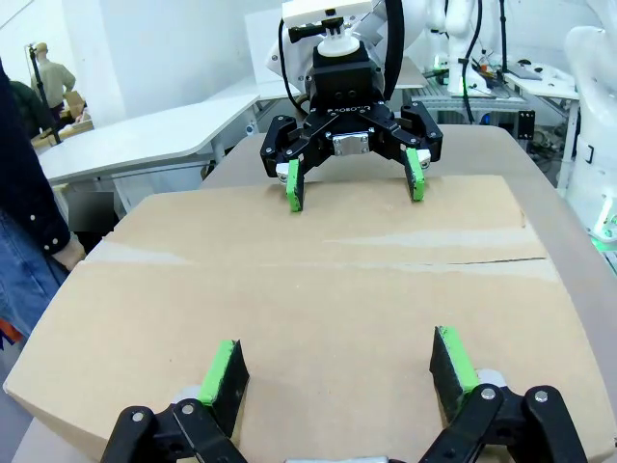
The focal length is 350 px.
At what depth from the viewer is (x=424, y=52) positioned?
2.172 meters

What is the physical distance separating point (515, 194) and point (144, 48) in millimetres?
1788

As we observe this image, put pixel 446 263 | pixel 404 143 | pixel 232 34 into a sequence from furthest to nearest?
pixel 232 34 > pixel 404 143 > pixel 446 263

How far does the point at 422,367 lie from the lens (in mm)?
147

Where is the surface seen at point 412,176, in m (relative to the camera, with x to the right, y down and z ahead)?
(0.078, -0.046, 0.252)

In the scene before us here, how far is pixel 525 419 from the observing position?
8.4 cm

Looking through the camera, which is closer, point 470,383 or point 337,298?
point 470,383

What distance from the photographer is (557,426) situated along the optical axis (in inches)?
2.80

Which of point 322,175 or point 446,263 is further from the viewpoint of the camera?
point 322,175

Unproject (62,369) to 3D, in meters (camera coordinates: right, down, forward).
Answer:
(-0.148, 0.080, 0.163)

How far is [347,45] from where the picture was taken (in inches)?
10.26

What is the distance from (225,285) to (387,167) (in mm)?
410

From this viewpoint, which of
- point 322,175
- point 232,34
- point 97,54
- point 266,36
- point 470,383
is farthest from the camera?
point 232,34

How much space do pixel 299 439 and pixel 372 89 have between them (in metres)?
0.267

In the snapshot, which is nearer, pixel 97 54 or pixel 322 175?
pixel 322 175

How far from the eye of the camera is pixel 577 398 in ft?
0.368

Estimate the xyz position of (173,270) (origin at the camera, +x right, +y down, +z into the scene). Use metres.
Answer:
(-0.093, 0.023, 0.228)

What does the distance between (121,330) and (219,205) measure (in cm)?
13.9

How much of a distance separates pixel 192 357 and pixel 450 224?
182 millimetres

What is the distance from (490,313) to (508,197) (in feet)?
0.408

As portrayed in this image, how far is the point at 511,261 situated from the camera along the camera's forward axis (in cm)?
18.9

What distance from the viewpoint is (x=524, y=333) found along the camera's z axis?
0.149m

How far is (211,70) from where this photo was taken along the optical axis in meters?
2.185
